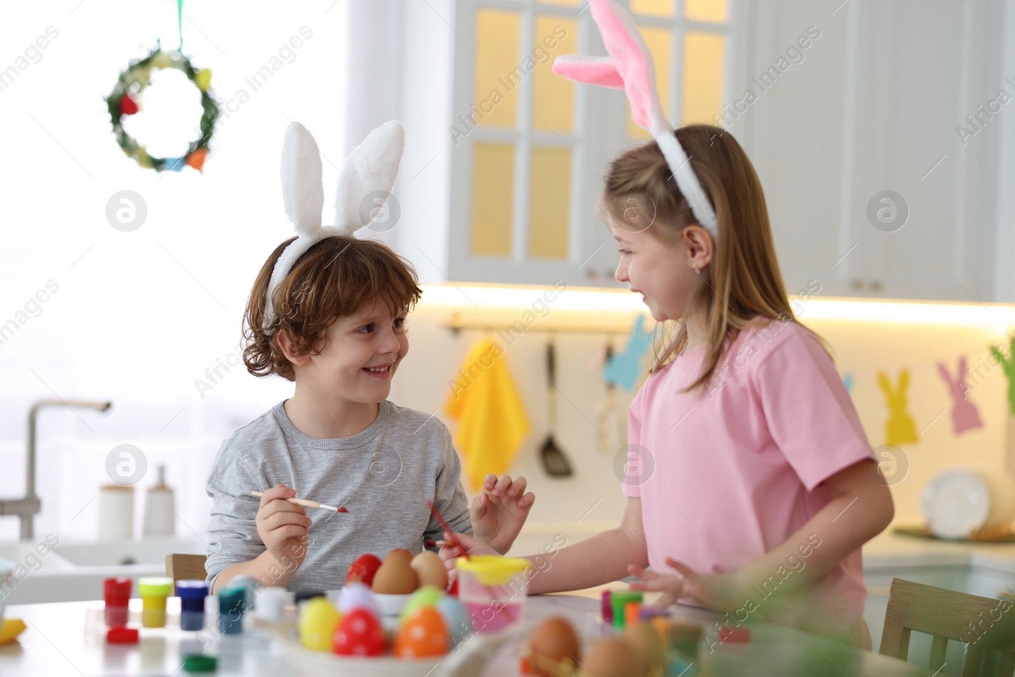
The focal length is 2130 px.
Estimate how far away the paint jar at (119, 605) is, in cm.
261.4
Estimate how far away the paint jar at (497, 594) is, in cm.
252.4
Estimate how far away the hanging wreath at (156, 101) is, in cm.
383.8
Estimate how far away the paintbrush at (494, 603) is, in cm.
276.6
